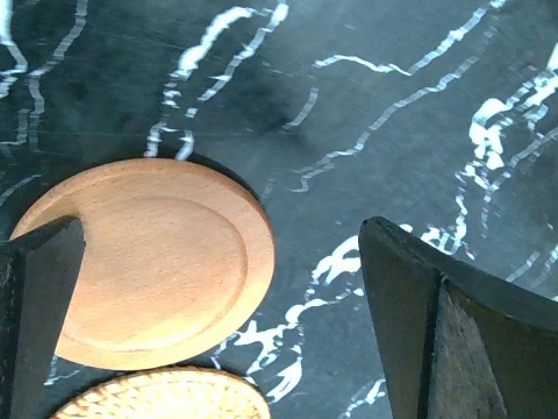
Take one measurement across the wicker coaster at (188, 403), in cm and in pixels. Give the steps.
Physical size ≈ 8.8 cm
Edges: (66, 404), (266, 404)
Apparent size = 266 - 66 = 200 px
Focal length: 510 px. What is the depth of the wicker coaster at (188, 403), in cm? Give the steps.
Depth = focal length · physical size / apparent size = 510 · 8.8 / 200 = 22.4 cm
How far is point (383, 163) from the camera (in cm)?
17.8
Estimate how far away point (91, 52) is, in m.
0.133
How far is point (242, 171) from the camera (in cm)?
16.5
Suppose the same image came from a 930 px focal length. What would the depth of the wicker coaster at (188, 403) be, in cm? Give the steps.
Depth = focal length · physical size / apparent size = 930 · 8.8 / 200 = 40.9 cm
